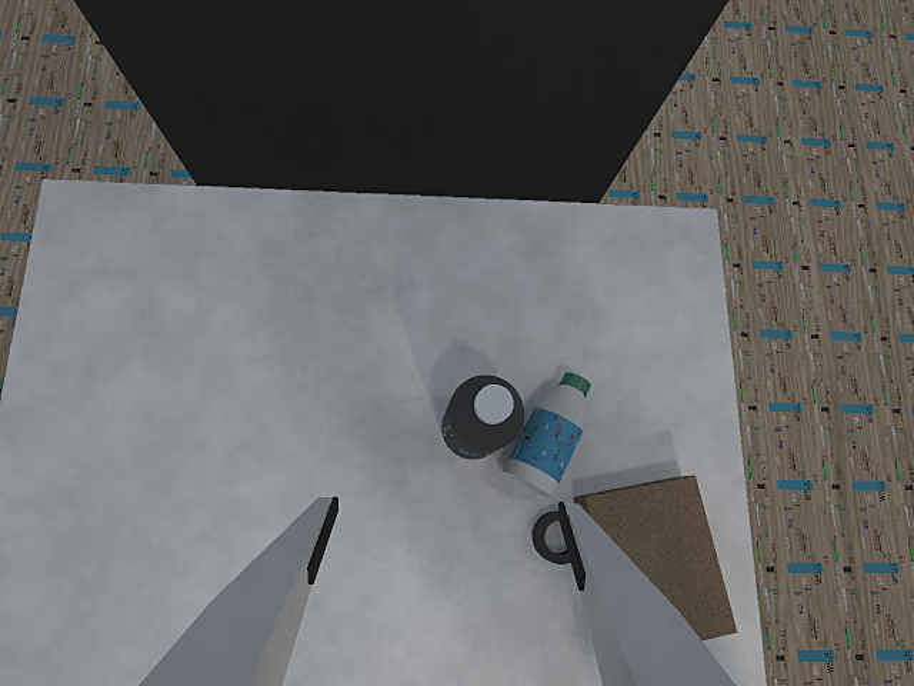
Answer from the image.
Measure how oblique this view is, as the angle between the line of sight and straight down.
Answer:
around 15 degrees
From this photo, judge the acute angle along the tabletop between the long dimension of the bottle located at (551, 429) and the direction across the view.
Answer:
around 62 degrees
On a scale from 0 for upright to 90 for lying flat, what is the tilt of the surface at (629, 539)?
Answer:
around 90 degrees
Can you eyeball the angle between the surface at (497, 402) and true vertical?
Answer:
around 90 degrees
